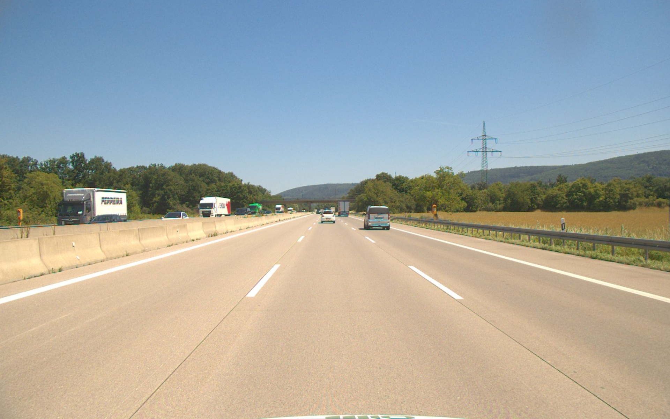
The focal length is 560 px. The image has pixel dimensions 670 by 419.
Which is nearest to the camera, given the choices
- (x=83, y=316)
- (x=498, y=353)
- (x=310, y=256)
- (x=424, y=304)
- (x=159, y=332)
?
(x=498, y=353)

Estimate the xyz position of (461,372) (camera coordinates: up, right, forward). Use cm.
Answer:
(-151, 116, 536)

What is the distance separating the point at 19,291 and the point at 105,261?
20.0 feet

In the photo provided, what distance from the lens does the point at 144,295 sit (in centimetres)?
1001

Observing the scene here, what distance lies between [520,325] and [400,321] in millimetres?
1606

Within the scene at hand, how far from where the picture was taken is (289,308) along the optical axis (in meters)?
8.74

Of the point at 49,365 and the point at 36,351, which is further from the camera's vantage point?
the point at 36,351

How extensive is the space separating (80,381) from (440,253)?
1628cm

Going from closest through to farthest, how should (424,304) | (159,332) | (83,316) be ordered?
(159,332)
(83,316)
(424,304)

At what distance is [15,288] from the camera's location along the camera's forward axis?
10.7m

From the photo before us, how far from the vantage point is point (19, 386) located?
15.7 ft

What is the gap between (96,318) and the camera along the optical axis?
7.84 meters

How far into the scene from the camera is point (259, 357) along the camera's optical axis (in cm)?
587

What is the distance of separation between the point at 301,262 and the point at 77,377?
11.4 meters

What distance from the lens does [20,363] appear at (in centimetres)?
560

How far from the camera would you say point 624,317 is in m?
8.23

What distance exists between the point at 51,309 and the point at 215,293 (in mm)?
2745

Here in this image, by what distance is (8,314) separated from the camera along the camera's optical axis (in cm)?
815

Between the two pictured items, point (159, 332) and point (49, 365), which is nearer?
point (49, 365)

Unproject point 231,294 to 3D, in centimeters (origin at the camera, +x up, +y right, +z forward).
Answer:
(-151, -196, 1017)

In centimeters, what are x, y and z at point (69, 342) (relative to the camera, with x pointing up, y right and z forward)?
(-147, -308, 639)

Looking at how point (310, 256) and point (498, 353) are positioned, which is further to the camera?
point (310, 256)

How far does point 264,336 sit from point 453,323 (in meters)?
2.58
